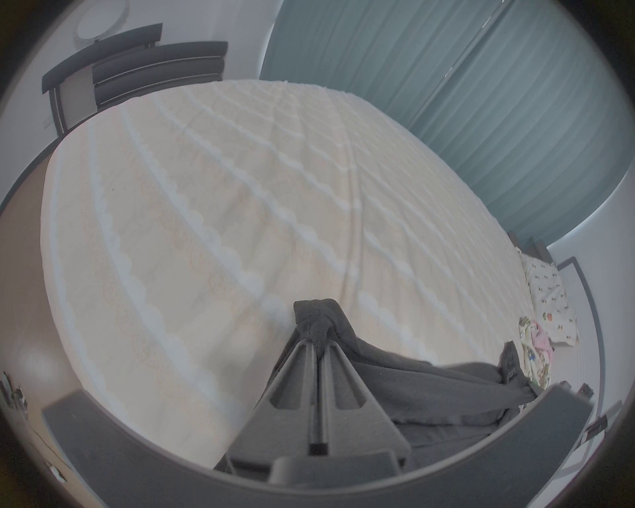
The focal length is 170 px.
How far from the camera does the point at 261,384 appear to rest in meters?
0.099

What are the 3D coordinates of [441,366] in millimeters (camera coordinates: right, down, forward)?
(151, 137, 156)

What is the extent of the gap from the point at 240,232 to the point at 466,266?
41.4cm

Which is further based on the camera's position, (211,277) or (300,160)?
(300,160)

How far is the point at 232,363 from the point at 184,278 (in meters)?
0.074

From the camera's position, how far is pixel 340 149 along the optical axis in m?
0.296

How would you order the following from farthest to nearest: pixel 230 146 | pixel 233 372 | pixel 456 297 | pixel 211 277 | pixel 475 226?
pixel 475 226 > pixel 456 297 > pixel 230 146 > pixel 211 277 > pixel 233 372

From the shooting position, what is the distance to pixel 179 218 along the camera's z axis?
0.438 feet

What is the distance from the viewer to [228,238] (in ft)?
0.472

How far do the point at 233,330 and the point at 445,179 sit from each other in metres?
0.836

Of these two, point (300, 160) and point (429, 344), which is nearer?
point (429, 344)

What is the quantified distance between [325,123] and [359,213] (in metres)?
0.298

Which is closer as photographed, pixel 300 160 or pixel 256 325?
pixel 256 325

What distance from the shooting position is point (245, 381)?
0.097 m

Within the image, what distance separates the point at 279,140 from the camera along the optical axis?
9.74 inches

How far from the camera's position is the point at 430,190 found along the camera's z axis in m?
0.397

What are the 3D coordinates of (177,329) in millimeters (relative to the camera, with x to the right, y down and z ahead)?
(-100, 54, 95)

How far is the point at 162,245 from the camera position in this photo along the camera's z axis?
0.117 metres

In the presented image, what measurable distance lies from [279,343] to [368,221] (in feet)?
0.593

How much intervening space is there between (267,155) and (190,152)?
107 mm

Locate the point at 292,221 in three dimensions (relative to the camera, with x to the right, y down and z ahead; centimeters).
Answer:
(-2.6, -3.5, 17.8)

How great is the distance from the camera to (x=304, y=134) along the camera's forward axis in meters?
0.284

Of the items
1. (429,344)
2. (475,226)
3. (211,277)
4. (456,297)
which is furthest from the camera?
(475,226)
